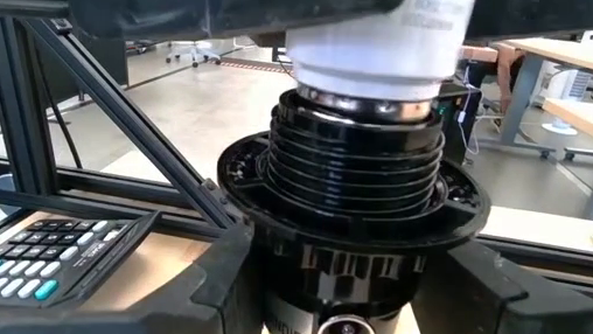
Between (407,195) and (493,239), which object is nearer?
(407,195)

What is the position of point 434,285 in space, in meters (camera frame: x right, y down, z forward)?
(0.029, 0.025, 0.080)

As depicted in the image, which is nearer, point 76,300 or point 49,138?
point 76,300

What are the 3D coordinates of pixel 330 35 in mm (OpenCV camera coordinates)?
(6, -23, 66)

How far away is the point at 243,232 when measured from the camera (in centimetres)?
8.9

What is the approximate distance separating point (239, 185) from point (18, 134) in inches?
14.72

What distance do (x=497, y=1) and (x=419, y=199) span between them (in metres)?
0.038

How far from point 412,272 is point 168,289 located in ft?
0.161

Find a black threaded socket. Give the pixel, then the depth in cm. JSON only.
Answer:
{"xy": [355, 183], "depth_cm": 7.3}

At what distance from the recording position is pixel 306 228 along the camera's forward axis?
7.3cm

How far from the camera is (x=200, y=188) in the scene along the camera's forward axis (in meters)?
0.361

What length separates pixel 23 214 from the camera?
0.384m

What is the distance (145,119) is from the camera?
348 mm

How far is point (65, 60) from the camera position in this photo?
1.063 ft

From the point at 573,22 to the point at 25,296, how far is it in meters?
0.325

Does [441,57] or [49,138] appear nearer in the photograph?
[441,57]

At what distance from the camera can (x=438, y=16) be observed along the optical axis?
0.207 ft

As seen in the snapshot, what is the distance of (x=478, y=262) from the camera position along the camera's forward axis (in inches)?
2.85
